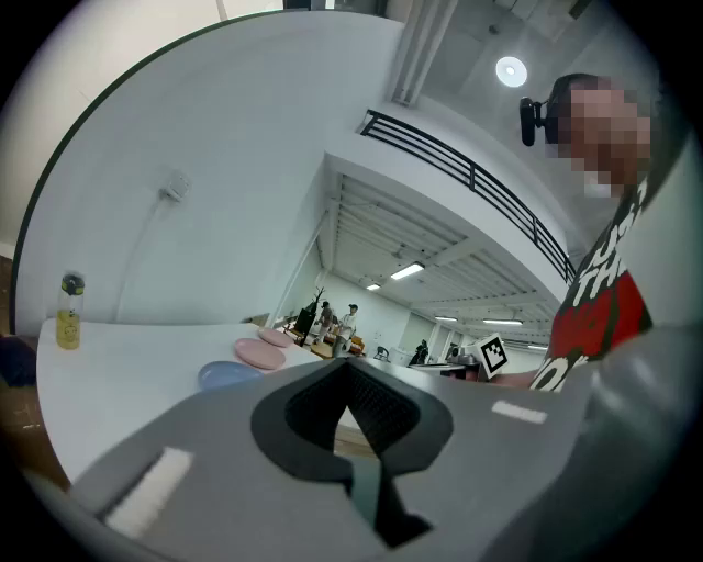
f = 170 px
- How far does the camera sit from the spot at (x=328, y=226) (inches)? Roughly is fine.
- The spot at (x=328, y=226) sits about 112 in away.
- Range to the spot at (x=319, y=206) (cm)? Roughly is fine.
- It's about 197 cm away.
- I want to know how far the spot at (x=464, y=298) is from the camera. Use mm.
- I'd estimate 3662 mm.
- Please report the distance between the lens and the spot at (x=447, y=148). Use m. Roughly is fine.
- Somewhere near 1.64 m.
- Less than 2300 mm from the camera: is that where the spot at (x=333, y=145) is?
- Yes.
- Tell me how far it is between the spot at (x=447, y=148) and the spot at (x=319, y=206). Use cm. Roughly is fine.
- I get 187 cm.
